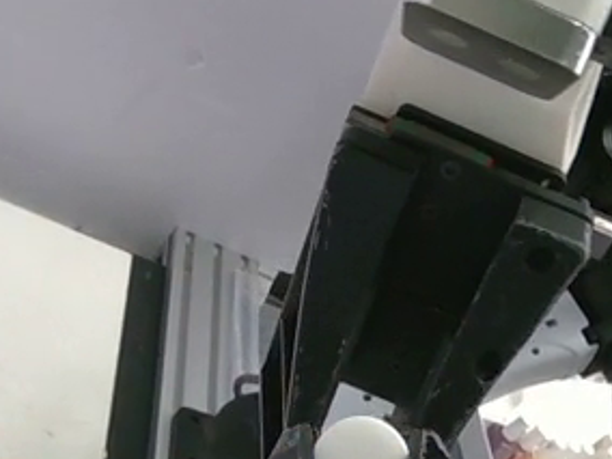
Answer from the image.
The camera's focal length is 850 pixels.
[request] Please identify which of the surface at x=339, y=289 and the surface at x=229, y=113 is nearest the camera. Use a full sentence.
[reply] Looking at the surface at x=339, y=289 and the surface at x=229, y=113, the camera sits closer to the surface at x=339, y=289.
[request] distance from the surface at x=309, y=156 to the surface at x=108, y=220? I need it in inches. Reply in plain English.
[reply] Straight-line distance, the surface at x=309, y=156 to the surface at x=108, y=220: 8 in.
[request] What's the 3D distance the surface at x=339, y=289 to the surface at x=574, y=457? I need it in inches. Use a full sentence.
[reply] The surface at x=339, y=289 and the surface at x=574, y=457 are 28 in apart.
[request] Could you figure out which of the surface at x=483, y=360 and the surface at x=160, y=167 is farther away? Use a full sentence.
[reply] Looking at the surface at x=483, y=360 and the surface at x=160, y=167, the one further back is the surface at x=160, y=167.
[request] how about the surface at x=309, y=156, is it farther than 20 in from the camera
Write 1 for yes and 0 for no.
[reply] 1
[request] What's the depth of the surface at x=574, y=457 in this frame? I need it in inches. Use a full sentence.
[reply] Relative to the camera, the surface at x=574, y=457 sits at a depth of 33 in.
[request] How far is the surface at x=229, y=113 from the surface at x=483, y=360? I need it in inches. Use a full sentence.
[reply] Measured point to point, the surface at x=229, y=113 and the surface at x=483, y=360 are 21 in apart.
